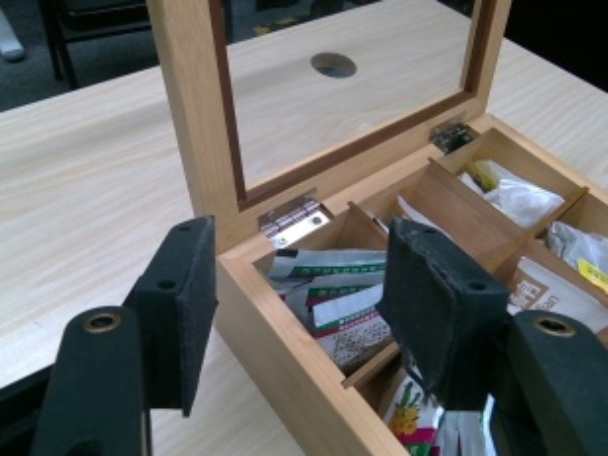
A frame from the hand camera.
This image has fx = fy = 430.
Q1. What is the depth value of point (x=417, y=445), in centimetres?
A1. 16.8 centimetres

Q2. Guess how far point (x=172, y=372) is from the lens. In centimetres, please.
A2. 7.5 centimetres

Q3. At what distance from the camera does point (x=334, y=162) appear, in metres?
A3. 0.233 metres

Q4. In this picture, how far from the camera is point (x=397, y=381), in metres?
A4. 0.208 metres

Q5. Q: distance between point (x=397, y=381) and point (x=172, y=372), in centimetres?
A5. 15.6 centimetres

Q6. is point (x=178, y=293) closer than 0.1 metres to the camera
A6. yep

